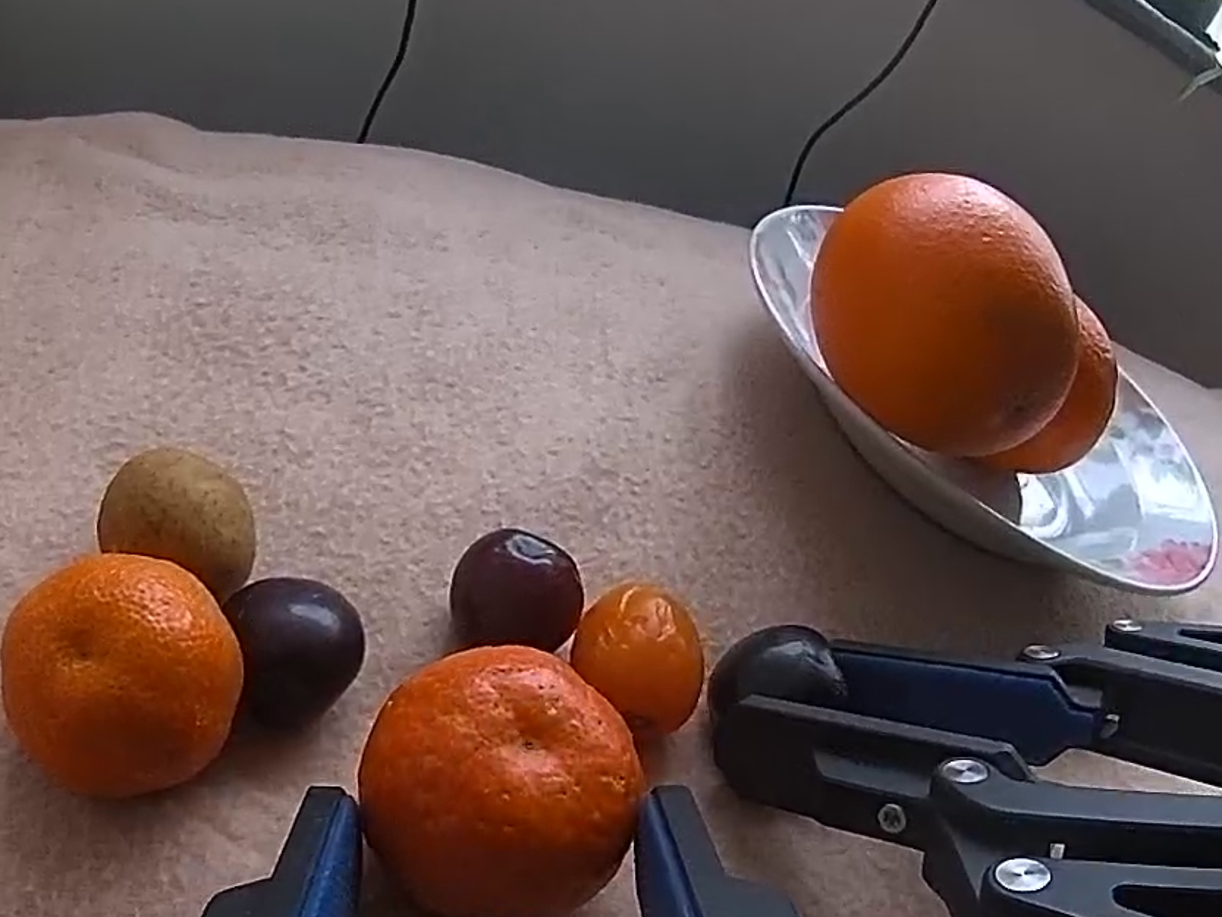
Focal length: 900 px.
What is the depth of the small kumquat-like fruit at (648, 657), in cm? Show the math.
Real size ≈ 2.6 cm
Opposite edges: (594, 600), (696, 708)
Apparent size = sqrt((696 - 594)^2 + (708 - 600)^2) = 149 px
Distance from the camera = focal length * real size / apparent size = 900 * 2.6 / 149 = 15.7 cm
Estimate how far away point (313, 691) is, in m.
0.14
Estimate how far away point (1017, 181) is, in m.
0.47
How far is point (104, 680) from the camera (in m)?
0.11
